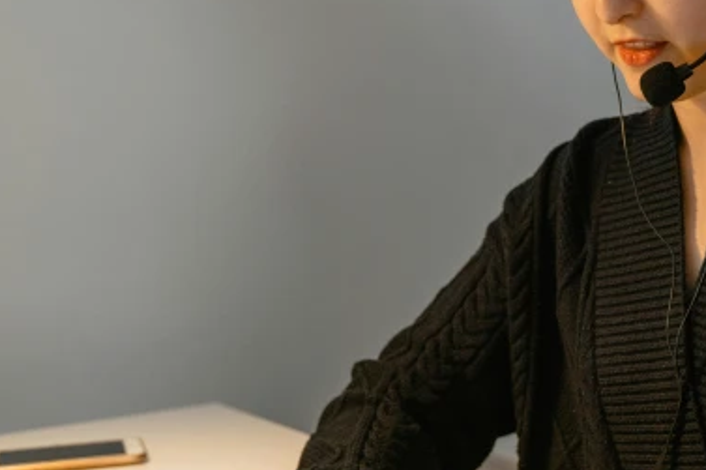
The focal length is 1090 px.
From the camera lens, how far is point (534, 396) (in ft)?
3.18

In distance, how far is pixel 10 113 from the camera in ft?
4.21

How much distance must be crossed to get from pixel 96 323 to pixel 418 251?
0.48 m

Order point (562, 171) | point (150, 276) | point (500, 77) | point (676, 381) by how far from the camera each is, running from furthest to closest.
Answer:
point (500, 77)
point (150, 276)
point (562, 171)
point (676, 381)

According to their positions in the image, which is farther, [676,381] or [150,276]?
[150,276]

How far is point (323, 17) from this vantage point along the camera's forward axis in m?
1.47

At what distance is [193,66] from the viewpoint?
139 cm

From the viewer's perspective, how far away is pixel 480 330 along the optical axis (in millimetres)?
984

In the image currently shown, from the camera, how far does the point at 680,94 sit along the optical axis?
776mm

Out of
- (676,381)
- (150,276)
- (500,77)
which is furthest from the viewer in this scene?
(500,77)

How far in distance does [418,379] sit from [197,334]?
52 centimetres

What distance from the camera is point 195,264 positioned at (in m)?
1.41

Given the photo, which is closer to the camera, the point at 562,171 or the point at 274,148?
the point at 562,171

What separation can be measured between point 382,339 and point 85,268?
0.44m

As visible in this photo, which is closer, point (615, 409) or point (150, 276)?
point (615, 409)

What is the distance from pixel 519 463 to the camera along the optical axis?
1000 millimetres

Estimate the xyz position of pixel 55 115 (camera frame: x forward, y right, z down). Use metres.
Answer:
(1.31, -0.35, -0.14)

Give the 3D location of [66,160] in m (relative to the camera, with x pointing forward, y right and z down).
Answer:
(1.32, -0.34, -0.09)

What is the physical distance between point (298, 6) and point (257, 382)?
507 mm

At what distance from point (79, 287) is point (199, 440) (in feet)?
0.92

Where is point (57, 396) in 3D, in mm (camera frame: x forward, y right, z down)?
(1336, -358, 195)

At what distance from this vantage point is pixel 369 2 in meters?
1.51

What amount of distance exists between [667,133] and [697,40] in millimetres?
151
